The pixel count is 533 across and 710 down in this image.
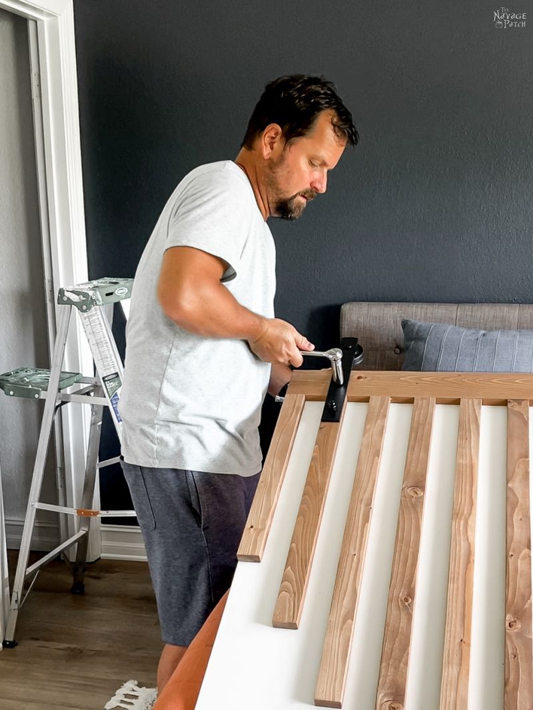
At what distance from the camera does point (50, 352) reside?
3.01 meters

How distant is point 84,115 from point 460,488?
2.20 meters

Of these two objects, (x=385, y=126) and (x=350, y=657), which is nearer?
(x=350, y=657)

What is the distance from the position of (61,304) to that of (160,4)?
1166mm

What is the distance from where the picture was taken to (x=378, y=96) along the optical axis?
102 inches

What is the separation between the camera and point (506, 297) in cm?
262

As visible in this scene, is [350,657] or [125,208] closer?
[350,657]

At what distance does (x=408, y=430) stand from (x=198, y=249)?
52 cm

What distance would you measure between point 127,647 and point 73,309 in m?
1.22

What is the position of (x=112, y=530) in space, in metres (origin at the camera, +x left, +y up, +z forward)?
(0.63, -0.72, 3.09)

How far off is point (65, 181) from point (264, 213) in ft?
4.49

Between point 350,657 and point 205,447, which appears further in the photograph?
point 205,447

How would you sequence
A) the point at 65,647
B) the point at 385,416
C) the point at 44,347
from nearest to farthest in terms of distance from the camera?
the point at 385,416
the point at 65,647
the point at 44,347

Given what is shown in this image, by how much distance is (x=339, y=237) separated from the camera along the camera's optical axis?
8.93ft

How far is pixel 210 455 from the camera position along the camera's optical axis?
155 cm

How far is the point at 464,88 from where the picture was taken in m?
2.54

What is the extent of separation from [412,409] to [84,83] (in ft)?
6.63

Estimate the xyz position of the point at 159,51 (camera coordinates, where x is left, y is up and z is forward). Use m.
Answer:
(0.39, 1.11, 2.73)

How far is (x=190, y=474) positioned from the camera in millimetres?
1547

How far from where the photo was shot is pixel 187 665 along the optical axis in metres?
1.21

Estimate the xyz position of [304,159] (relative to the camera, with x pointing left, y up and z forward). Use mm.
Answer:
(-83, 425, 1626)

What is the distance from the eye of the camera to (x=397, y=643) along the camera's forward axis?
3.37 feet

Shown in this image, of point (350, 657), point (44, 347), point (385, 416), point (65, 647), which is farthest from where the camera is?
point (44, 347)
